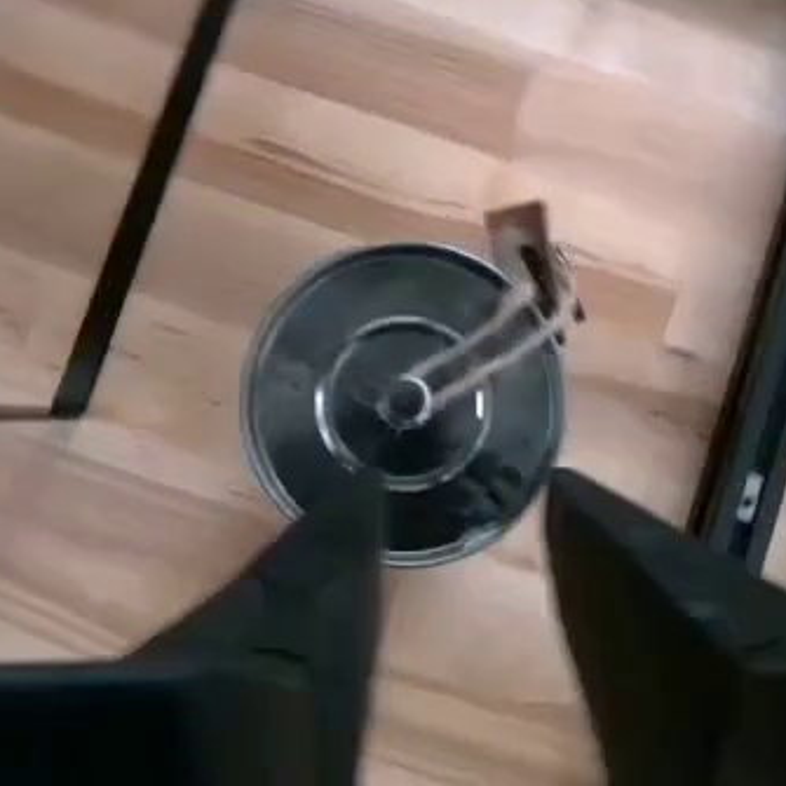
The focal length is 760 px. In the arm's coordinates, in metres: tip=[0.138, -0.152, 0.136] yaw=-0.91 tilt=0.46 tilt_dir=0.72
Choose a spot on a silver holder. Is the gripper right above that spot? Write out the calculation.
Silver holder: pixel (402, 400)
Spot straight below the gripper: (461, 476)
Offset right in the picture ~ -0.014 m
Offset up in the picture ~ 0.017 m
Picture right, in the arm's axes = (cos(yaw), sin(yaw)) = (cos(-0.91), sin(-0.91)) = (0.614, -0.790)
Picture up, in the arm's axes = (-sin(yaw), cos(yaw)) = (0.790, 0.614)
Move = offset right * picture right + offset up * picture up = -0.014 * (0.614, -0.790) + 0.017 * (0.790, 0.614) = (0.005, 0.021) m
Target = tip + move = (0.138, -0.152) + (0.005, 0.021) = (0.143, -0.131) m
Distance to move = sqrt(0.005**2 + 0.021**2) = 0.022 m
Lined up (within 0.02 m)? 0.022 >= 0.02, so no
